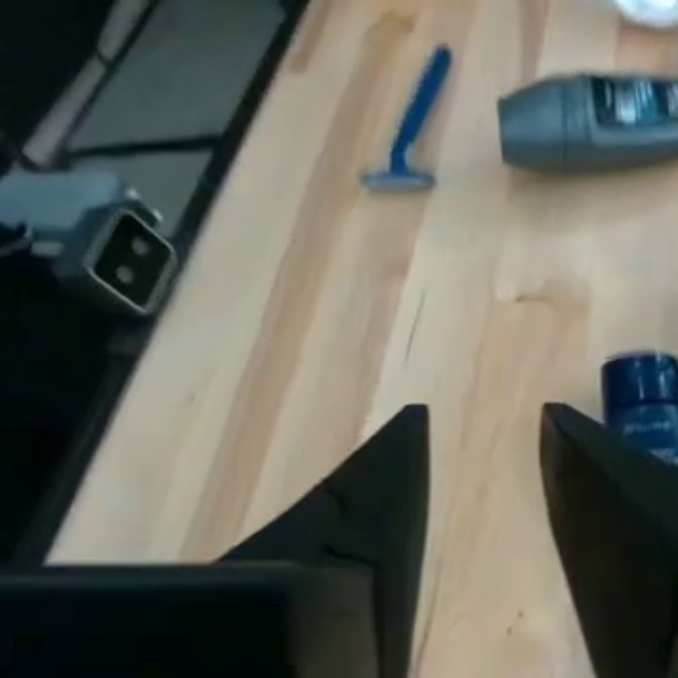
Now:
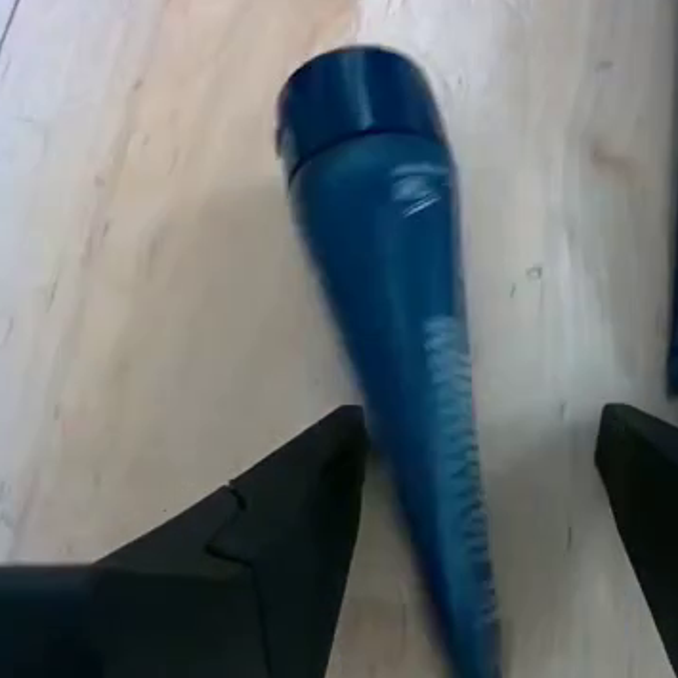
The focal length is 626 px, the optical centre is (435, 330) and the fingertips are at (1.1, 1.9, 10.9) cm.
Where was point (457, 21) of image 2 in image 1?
[637, 322]
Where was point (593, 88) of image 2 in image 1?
out of view
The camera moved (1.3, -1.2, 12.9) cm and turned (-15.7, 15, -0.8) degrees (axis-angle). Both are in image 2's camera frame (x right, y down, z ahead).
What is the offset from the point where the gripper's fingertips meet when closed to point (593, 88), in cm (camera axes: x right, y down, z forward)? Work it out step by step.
In image 1: out of view, so can't triangulate
Depth ~ 12.7 cm
Right of the camera = (x - centre x) * depth / focal length = (593 - 435) * 12.7 / 626 = 3.2 cm
Down from the camera = (y - centre y) * depth / focal length = (88 - 330) * 12.7 / 626 = -4.9 cm
From the fingertips = (right, down, depth) - fingertips = (3.2, -4.9, 12.7) - (1.1, 1.9, 10.9) = (2.1, -6.8, 1.8) cm
Between the fingers? no
